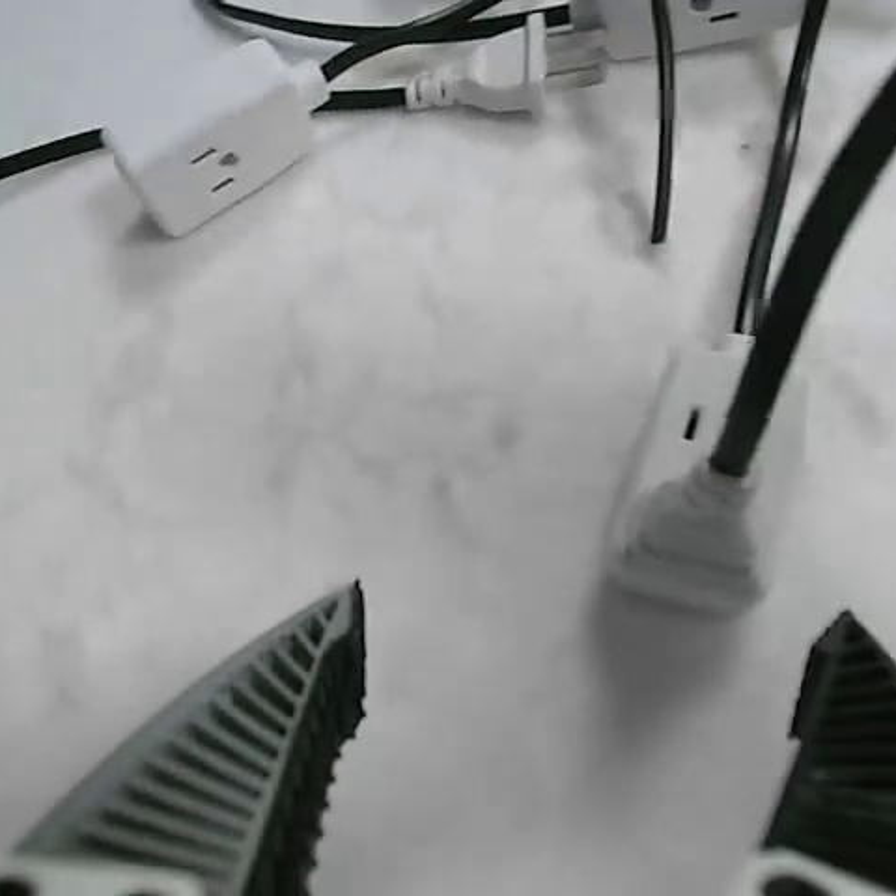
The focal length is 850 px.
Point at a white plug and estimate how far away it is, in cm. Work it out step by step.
Location: (697, 532)
Endpoints: (635, 451), (792, 491)
Size in the image = √((792 - 635)² + (491 - 451)²) = 162 px
Actual size ≈ 2.8 cm
Depth = focal length × actual size / size in the image = 850 × 2.8 / 162 = 14.7 cm
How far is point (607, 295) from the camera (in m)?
0.18
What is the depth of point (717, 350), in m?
0.17
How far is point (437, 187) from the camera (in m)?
0.19
